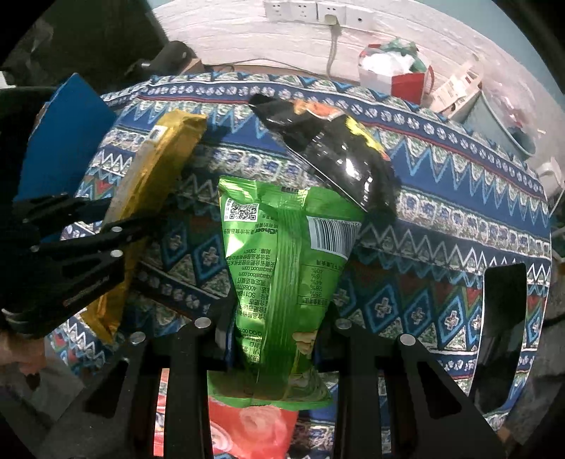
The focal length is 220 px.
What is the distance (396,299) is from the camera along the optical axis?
14.4cm

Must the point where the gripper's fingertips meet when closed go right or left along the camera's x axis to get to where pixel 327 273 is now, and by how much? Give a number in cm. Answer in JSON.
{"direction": "right", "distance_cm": 2.1}

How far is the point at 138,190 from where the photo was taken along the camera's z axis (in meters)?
0.140

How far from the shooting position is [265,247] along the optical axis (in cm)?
8.8

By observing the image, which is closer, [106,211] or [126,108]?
[106,211]

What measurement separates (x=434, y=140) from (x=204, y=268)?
0.769 ft

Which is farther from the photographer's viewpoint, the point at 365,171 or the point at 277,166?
the point at 277,166

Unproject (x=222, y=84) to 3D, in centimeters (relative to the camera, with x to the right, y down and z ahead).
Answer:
(-5.5, -15.7, 19.5)

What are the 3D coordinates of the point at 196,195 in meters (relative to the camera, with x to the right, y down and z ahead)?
(-0.069, -0.030, 0.186)

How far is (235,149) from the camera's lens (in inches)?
7.46

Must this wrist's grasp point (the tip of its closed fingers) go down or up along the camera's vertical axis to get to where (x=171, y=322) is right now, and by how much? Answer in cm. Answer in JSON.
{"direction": "down", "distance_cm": 4.3}

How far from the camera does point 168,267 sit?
0.566ft

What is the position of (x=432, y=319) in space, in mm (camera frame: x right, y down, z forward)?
(130, 74, 131)

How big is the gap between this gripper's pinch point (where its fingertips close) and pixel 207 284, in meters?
0.067

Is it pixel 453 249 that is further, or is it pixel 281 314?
pixel 453 249

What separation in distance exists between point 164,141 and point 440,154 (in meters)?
0.238

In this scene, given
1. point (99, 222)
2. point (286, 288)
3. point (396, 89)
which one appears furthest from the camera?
point (396, 89)

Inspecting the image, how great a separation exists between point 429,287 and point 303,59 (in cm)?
79.9

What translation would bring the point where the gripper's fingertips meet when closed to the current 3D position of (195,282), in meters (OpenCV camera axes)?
(-0.066, 0.008, 0.038)

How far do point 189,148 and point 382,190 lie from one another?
15.6 cm

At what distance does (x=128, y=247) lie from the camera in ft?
0.470

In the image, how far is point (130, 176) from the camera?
13.9 centimetres

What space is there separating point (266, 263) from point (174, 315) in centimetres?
12.6

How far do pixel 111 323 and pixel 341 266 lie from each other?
0.179 metres

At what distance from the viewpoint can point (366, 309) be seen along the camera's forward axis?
5.75 inches

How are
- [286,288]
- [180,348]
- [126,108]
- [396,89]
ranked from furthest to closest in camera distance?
[396,89], [126,108], [286,288], [180,348]

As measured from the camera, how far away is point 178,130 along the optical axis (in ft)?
0.496
